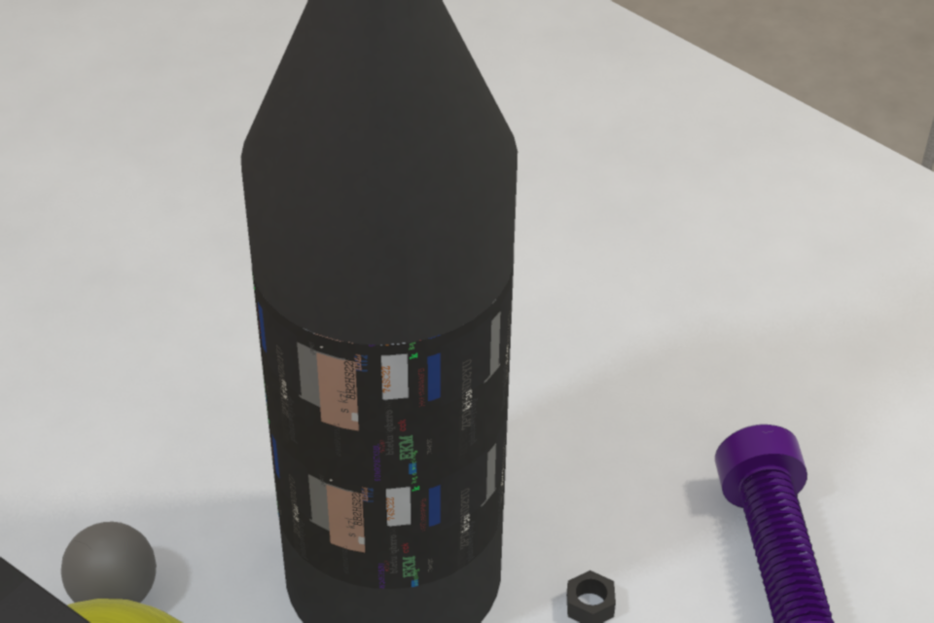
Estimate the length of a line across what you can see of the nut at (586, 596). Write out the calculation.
Physical size ~ 1.7 cm
Edge pixels: (566, 596), (615, 596)
Size in the image = 615 - 566 = 49 px
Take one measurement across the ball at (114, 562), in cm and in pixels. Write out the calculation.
Physical size ~ 3.0 cm
Edge pixels: (62, 562), (155, 562)
Size in the image = 155 - 62 = 93 px
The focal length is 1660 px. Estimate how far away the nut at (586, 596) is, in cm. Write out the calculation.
Depth = focal length * physical size / size in the image = 1660 * 1.7 / 49 = 57.6 cm
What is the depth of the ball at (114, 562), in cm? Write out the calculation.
Depth = focal length * physical size / size in the image = 1660 * 3.0 / 93 = 53.5 cm
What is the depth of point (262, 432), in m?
0.631
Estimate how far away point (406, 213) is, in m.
0.426
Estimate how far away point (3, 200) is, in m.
0.727
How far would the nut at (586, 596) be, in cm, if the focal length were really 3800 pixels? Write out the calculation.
Depth = focal length * physical size / size in the image = 3800 * 1.7 / 49 = 131.8 cm
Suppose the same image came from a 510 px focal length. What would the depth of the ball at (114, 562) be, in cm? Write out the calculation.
Depth = focal length * physical size / size in the image = 510 * 3.0 / 93 = 16.5 cm
